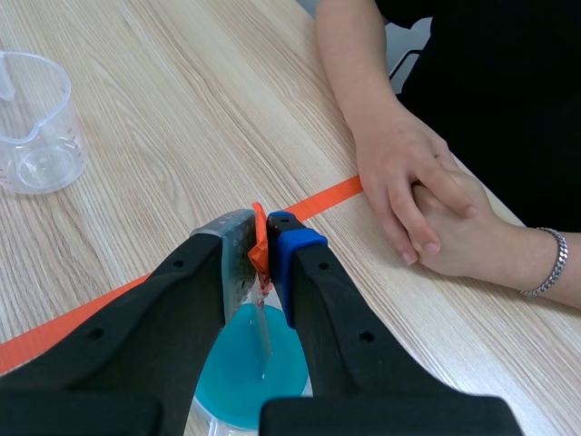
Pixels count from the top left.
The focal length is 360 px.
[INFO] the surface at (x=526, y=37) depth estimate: 38 centimetres
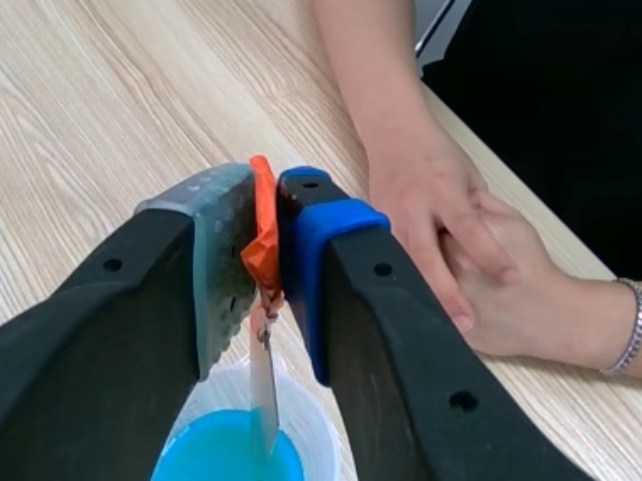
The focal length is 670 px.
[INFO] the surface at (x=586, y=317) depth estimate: 44 centimetres
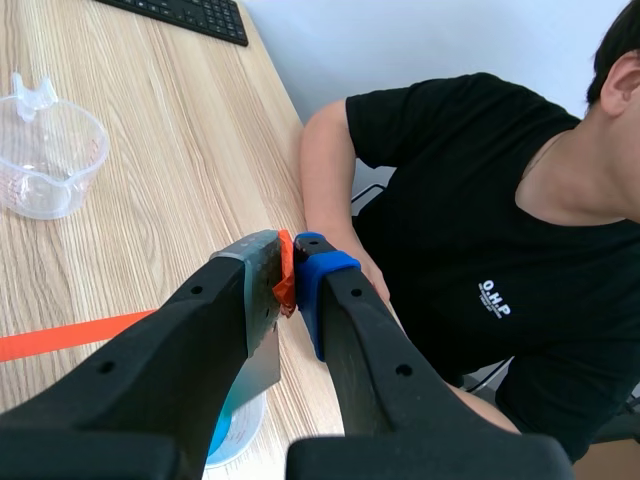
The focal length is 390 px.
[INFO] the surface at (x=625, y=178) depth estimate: 39 centimetres
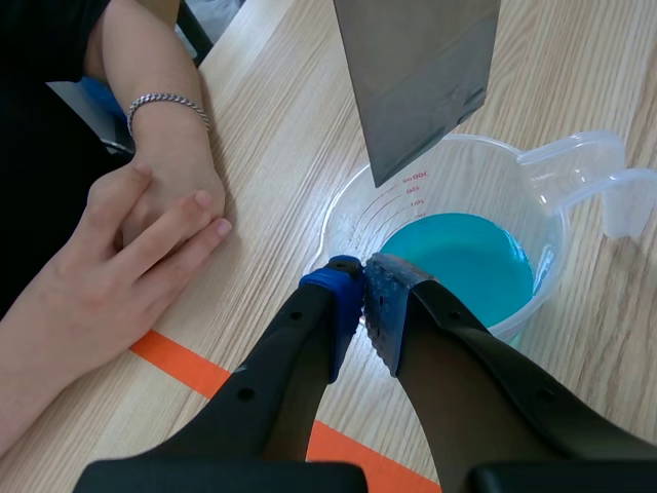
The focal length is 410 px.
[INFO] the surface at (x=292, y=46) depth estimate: 39 centimetres
